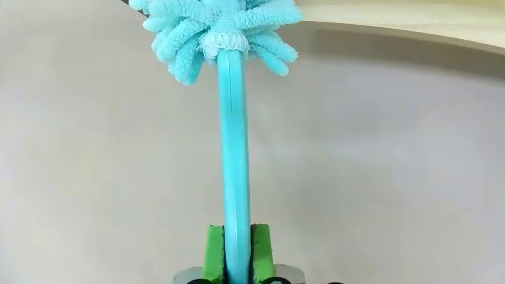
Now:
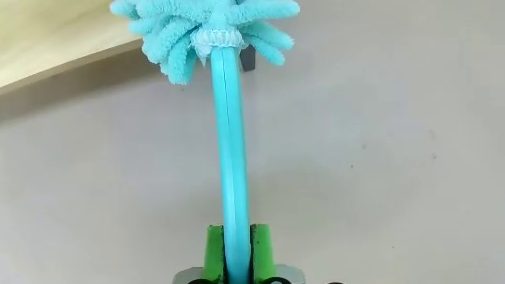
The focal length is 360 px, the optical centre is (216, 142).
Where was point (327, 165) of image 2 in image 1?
out of view
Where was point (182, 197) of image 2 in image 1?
[486, 199]
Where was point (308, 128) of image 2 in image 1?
out of view
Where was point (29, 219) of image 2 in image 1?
[323, 173]
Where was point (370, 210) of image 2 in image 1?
out of view
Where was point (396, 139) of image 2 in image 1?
out of view
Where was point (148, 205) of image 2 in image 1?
[457, 197]
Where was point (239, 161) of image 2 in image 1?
moved
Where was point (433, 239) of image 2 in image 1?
out of view
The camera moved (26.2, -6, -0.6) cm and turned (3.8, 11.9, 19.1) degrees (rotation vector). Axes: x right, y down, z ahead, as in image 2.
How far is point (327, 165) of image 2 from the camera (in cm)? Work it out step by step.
Match in image 1: out of view, so can't triangulate
Estimated depth ≈ 35.1 cm
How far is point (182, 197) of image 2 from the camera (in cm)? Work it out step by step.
Match in image 1: (486, 199)
Lens distortion: too large to triangulate
Estimated depth ≈ 36.3 cm
